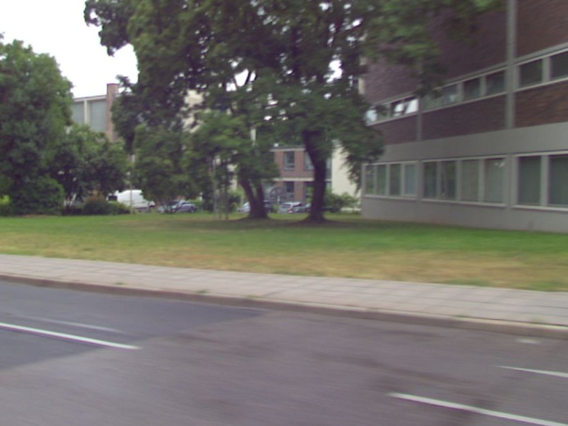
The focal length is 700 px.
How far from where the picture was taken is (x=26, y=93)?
37903 millimetres

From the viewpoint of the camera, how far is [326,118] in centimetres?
2025

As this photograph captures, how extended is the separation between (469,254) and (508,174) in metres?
11.5

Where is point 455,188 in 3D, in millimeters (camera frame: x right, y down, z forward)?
(7134, -1026, 30863)

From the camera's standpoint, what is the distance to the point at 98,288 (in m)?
12.3

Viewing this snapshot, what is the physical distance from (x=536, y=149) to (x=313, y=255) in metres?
11.0

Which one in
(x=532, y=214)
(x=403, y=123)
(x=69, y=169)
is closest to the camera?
(x=532, y=214)

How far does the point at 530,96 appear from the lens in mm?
22488

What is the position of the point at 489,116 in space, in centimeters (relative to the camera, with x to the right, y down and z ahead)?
(691, -324, 2496)

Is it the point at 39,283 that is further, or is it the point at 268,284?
the point at 39,283

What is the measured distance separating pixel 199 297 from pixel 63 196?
32690 mm

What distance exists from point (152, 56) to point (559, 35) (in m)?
12.3

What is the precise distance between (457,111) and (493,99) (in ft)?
8.49

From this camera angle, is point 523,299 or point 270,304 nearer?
point 523,299

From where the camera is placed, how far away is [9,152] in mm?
38227

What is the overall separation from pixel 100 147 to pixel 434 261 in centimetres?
3931

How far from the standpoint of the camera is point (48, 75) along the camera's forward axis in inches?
1553

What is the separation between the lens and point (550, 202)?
855 inches

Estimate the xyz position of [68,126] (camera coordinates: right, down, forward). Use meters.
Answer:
(-14.96, -5.88, 46.83)

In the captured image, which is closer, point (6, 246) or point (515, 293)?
point (515, 293)

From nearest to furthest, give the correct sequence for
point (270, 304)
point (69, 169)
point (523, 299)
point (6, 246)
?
point (523, 299) → point (270, 304) → point (6, 246) → point (69, 169)

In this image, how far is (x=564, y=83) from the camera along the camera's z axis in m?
20.9

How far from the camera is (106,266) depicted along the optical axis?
14718mm
